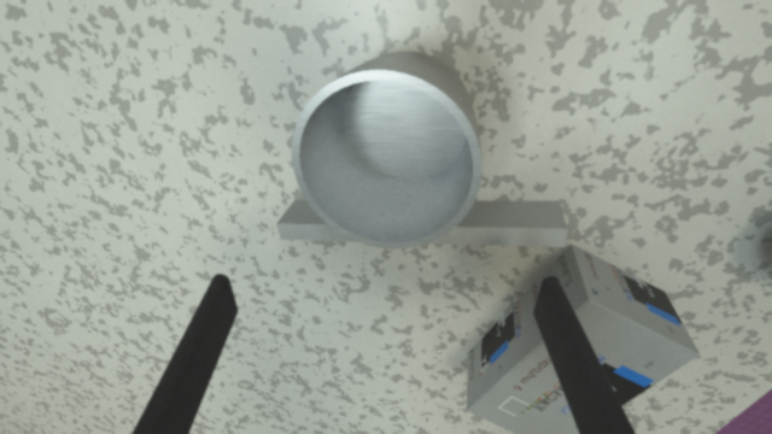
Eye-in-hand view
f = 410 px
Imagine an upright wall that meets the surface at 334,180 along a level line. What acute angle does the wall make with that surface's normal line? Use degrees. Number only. 87
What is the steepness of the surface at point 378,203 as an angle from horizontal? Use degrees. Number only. 86
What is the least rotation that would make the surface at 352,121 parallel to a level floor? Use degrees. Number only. 0
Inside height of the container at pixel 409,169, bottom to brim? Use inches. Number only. 1.6
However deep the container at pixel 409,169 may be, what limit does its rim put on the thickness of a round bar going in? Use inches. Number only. 2.1
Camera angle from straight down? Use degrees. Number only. 34
